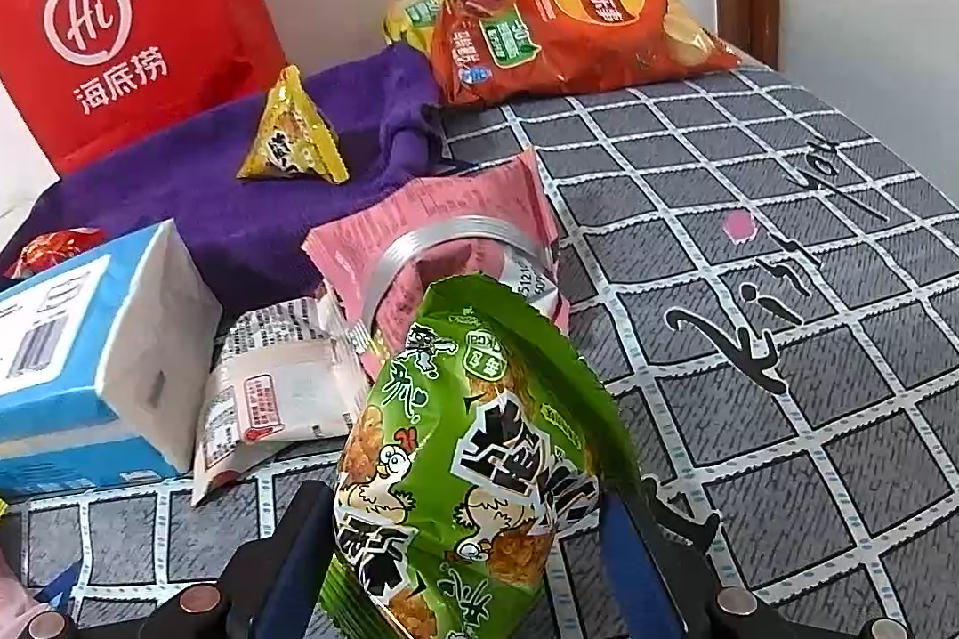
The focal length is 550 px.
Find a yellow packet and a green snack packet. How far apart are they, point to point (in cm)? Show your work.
Yellow packet: at (297, 142), depth: about 27.3 cm
Green snack packet: at (485, 436), depth: about 9.0 cm
Difference in the image plane: about 16.1 cm
Depth difference = 27.3 - 9.0 = 18.3 cm
Total distance = sqrt(difference in the image plane^2 + depth difference^2) = sqrt(16.1^2 + 18.3^2) = 24.4 cm
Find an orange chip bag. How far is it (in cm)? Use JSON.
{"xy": [593, 30], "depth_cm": 29.9}
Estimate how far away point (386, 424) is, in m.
0.09
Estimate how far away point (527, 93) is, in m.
0.31
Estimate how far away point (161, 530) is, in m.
0.16
